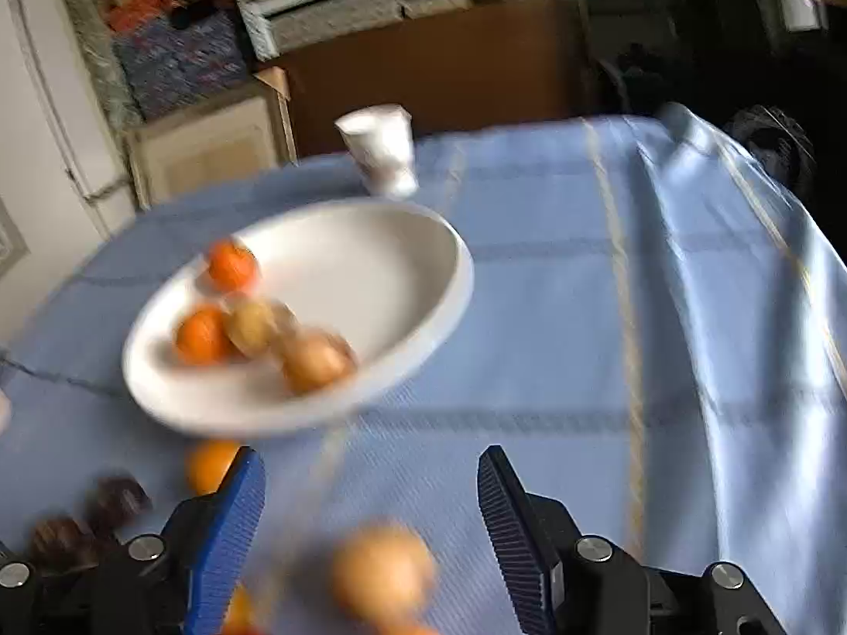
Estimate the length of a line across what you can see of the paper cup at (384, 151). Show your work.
Actual size ≈ 6.6 cm
Edges: (352, 156), (414, 148)
Size in the image = √((414 - 352)² + (156 - 148)²) = 63 px
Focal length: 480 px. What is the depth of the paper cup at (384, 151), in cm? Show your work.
Distance = focal length × actual size / size in the image = 480 × 6.6 / 63 = 50.3 cm
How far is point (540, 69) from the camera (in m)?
1.04
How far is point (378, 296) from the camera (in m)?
0.35
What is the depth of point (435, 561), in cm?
19.2
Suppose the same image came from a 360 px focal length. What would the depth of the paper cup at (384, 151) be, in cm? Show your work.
Distance = focal length × actual size / size in the image = 360 × 6.6 / 63 = 37.7 cm
